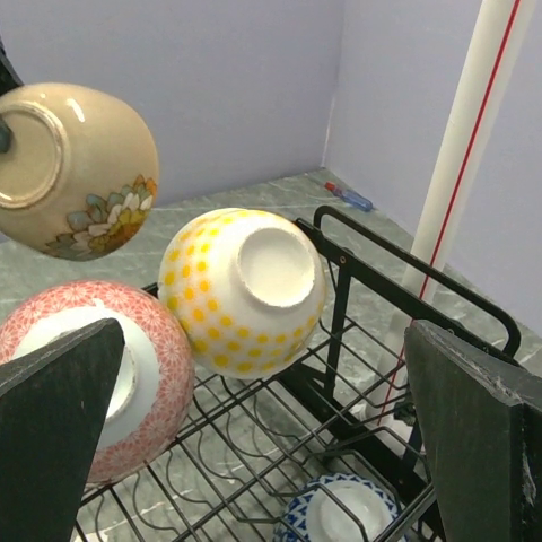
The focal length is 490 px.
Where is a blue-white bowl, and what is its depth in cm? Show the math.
Position in the image: (321, 522)
Edges: (287, 507), (396, 507)
Span in pixels = 396 - 287 = 109 px
Physical span ≈ 9.1 cm
Distance = focal length × physical span / span in pixels = 490 × 9.1 / 109 = 40.9 cm
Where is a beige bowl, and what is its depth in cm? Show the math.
Position in the image: (64, 191)
Edges: (26, 246), (102, 93)
Span in pixels = √((102 - 26)² + (246 - 93)²) = 171 px
Physical span ≈ 10.2 cm
Distance = focal length × physical span / span in pixels = 490 × 10.2 / 171 = 29.2 cm
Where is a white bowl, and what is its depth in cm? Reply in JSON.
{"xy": [242, 281], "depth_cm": 28.5}
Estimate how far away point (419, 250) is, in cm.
33.7
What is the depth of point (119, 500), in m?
0.45
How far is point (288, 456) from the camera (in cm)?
45.0
